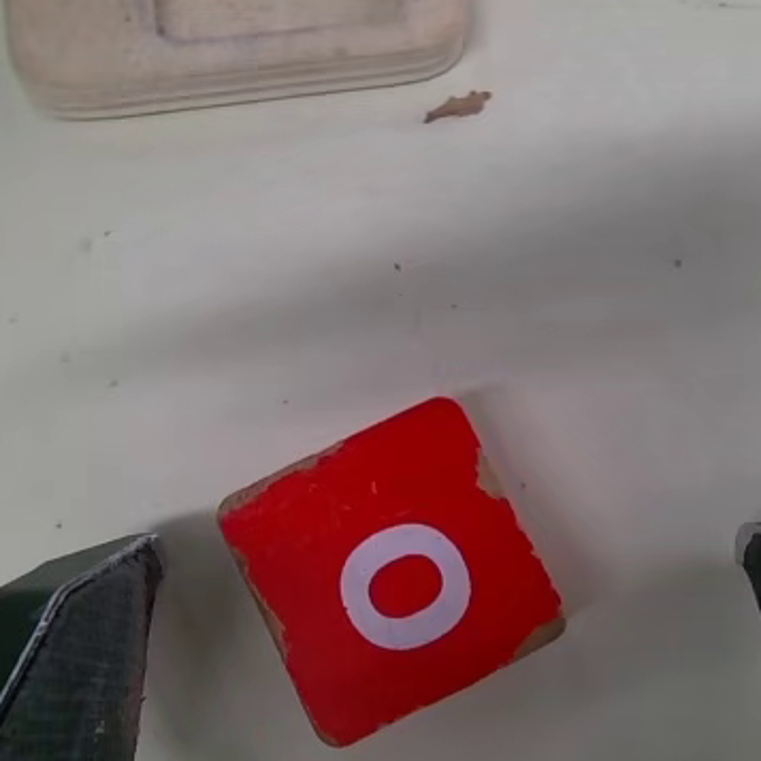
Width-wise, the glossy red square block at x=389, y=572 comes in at 3.1 cm.
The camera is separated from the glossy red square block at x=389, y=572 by 9.7 cm.
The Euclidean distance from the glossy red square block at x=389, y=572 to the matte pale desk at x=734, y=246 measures 6.7 cm.
